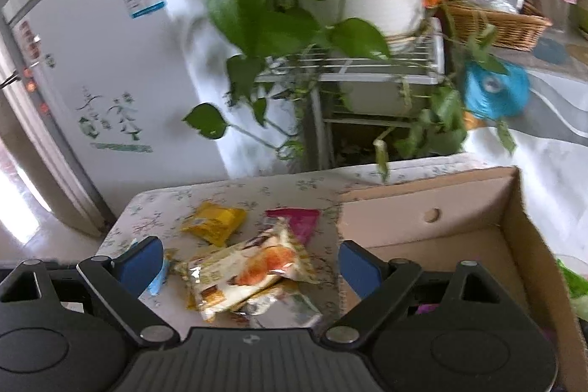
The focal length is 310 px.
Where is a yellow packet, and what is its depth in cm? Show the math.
Pixel: (215, 221)
Endpoints: (205, 241), (221, 205)
Apparent size = √((221 − 205)² + (241 − 205)²) = 39 px
Real size ≈ 5.1 cm
Depth = focal length × real size / apparent size = 310 × 5.1 / 39 = 40.5 cm
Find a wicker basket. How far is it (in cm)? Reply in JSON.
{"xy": [497, 21], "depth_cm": 30.3}
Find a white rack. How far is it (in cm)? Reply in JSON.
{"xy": [365, 67], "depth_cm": 33.5}
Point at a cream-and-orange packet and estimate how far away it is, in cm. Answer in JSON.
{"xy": [255, 269], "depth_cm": 27.2}
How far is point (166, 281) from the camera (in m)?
0.353
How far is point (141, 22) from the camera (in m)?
0.363
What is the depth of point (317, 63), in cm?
34.4
